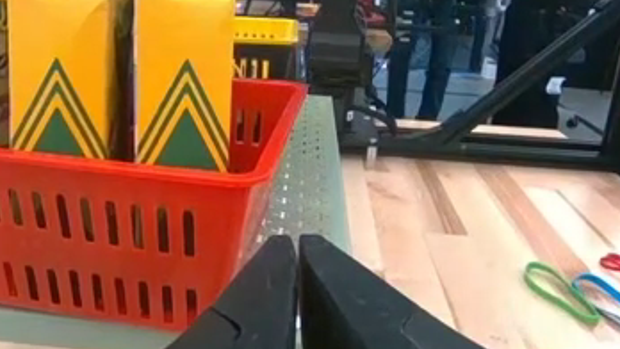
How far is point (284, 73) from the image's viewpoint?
0.367m

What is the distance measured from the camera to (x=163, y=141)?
158 millimetres

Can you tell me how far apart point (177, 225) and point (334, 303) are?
8.2cm

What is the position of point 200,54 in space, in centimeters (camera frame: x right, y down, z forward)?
(-2.9, -3.2, 15.0)

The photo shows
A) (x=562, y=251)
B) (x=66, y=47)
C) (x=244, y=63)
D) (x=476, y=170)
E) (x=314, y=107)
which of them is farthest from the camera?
(x=476, y=170)

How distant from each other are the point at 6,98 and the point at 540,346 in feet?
1.249

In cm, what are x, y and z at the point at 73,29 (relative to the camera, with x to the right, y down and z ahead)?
(-6.2, -3.8, 14.4)

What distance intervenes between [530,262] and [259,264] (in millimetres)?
489

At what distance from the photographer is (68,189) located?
14.8 cm

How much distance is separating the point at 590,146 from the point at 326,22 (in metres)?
0.411

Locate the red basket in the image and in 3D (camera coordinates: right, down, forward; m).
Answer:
(31,203), at (-0.077, 0.008, 0.152)

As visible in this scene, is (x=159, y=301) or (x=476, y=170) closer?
(x=159, y=301)

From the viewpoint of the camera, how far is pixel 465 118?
80.0 cm

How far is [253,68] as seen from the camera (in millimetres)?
363

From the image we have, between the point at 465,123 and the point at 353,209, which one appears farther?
the point at 465,123

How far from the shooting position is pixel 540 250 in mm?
559

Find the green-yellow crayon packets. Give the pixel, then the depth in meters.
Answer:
(56, 56), 0.146 meters

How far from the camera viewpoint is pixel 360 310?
0.246 feet

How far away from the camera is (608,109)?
80.1 cm
